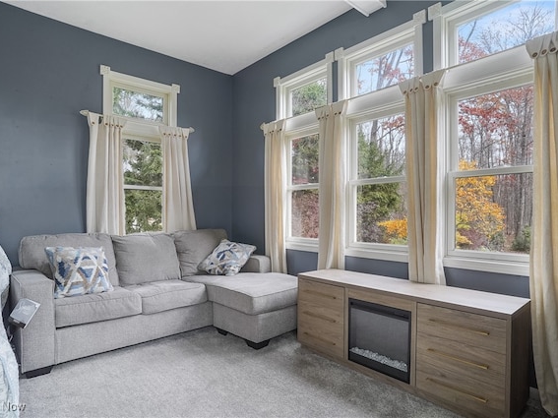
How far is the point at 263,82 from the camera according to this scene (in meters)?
4.20

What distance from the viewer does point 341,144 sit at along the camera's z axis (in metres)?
3.17

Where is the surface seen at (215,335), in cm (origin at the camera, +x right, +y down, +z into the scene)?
(-59, 117, 315)

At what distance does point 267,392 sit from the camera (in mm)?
2152

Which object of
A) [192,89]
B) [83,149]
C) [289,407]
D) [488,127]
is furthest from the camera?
[192,89]

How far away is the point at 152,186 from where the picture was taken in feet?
13.3

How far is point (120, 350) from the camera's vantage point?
2830mm

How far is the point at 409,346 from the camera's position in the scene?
2127mm

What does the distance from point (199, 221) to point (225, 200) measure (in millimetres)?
490

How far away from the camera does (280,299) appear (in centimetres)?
292

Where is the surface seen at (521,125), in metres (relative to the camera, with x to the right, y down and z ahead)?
(1.61, -0.56, 2.25)

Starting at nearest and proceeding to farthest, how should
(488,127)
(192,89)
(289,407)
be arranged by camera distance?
(289,407), (488,127), (192,89)

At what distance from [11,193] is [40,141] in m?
0.55

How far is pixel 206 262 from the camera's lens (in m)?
3.73

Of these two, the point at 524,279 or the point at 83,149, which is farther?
the point at 83,149

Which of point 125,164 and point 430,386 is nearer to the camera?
point 430,386

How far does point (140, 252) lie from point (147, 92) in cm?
189

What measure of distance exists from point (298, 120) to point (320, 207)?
3.37 feet

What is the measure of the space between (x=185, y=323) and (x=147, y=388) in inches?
36.6

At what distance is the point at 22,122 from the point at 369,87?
3.22 metres

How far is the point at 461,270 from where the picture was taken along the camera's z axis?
2.41 meters

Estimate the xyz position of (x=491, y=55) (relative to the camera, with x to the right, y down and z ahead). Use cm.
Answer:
(143, -103, 227)
